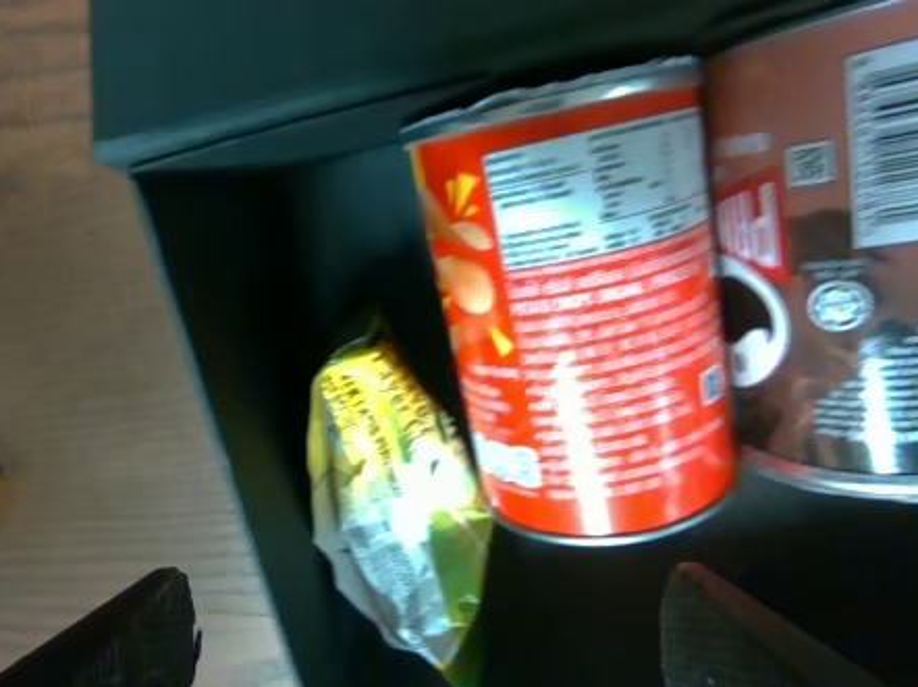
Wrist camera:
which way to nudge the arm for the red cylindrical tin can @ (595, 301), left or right right
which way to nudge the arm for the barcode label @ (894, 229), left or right right
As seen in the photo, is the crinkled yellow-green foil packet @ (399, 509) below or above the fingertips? above
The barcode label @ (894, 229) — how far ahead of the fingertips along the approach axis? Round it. ~6cm
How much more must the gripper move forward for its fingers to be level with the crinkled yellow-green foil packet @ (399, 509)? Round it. ~9cm
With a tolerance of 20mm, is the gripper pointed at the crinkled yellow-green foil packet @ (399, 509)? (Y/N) N
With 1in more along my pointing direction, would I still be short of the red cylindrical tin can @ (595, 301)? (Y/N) Y
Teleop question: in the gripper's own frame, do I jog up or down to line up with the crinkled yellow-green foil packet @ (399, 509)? down
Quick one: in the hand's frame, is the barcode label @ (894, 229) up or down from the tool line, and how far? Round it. up by 4cm
